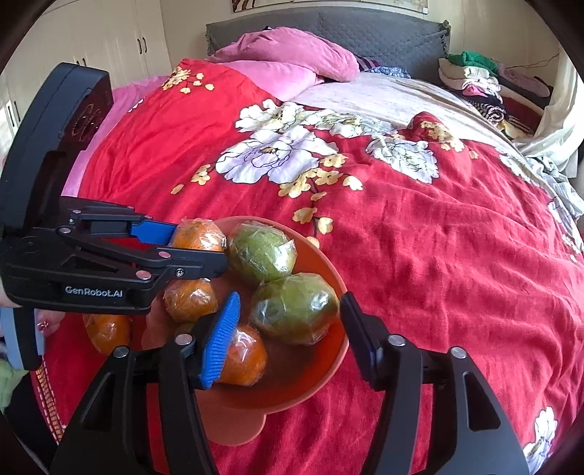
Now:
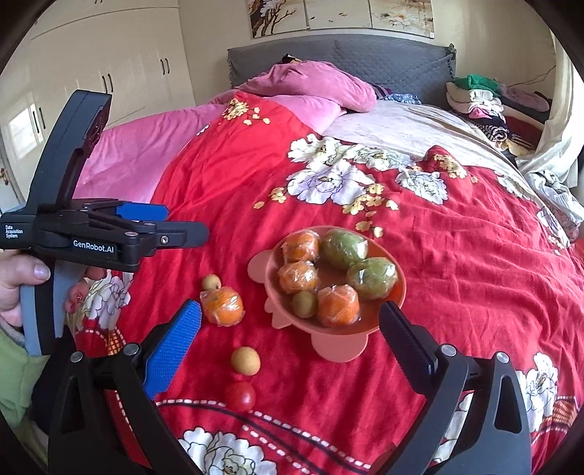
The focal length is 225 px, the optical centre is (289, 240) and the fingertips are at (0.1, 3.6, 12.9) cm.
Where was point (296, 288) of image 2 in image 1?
[179, 317]
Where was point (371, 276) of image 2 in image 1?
[280, 312]
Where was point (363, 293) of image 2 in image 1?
[271, 336]
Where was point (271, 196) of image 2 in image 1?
[193, 176]
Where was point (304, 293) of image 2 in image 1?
[187, 327]
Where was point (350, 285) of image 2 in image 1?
[250, 321]
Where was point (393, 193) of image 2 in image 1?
[358, 166]
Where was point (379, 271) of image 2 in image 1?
[297, 303]
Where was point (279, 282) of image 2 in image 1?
[164, 305]
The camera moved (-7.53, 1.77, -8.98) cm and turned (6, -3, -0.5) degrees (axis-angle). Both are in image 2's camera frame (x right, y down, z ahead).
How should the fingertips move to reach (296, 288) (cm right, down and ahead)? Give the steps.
Match in image 1: (179, 317)
Lens distortion: too large to triangulate
Estimated depth ≈ 22.0 cm
Right of the camera = (x − centre x) × depth / focal length = (296 − 289) × 22.0 / 225 = 0.7 cm
Down from the camera = (y − centre y) × depth / focal length = (288 − 240) × 22.0 / 225 = 4.7 cm
Offset = (right, down, depth) − fingertips = (0.7, 4.7, 22.0) − (0.1, 3.6, 12.9) = (0.6, 1.1, 9.1) cm
Is that point where the fingertips would close? no
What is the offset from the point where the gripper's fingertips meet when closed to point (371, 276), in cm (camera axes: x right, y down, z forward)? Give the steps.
Match in image 1: (280, 312)
Lens distortion: small
Corrected for the turn = (280, 312) rotated by (-6, 3, 0.5) degrees = (291, 339)
Shift in x = 291 − 371 = -80 px
Pixels from centre = 291 − 289 = 2 px
Depth = (focal length × move right − pixels from centre × move ahead) / shift = (225 × (-7.53) − 2 × (-8.98)) / (-80) = (-1694.25 − (-17.96)) / (-80) = -1676.29 / (-80) = 21.0 cm
Right of the camera ≈ 8.1 cm
Down from the camera ≈ 3.5 cm
Offset = (right, down, depth) − fingertips = (8.1, 3.5, 21.0) − (0.1, 3.6, 12.9) = (8.0, -0.1, 8.1) cm
Is that point where the fingertips would close? no
